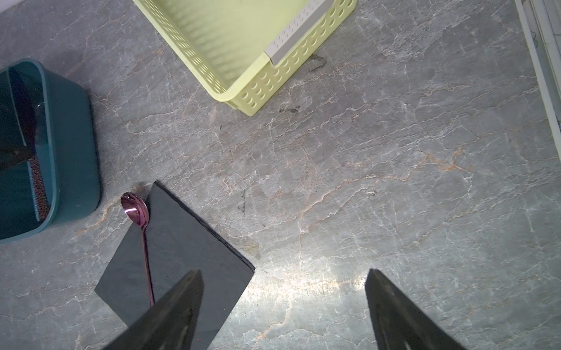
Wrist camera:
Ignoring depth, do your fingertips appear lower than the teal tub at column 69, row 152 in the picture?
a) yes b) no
a
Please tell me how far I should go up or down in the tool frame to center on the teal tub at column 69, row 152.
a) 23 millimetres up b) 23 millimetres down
b
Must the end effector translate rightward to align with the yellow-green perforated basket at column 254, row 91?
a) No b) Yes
a
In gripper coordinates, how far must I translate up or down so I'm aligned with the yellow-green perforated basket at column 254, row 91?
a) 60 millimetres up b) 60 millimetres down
a
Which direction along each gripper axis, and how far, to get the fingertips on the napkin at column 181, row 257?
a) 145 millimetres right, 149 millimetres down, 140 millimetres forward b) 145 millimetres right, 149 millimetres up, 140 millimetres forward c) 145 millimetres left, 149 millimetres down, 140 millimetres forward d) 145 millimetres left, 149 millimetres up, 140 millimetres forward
c
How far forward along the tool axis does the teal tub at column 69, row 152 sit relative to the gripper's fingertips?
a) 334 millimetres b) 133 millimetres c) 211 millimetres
c
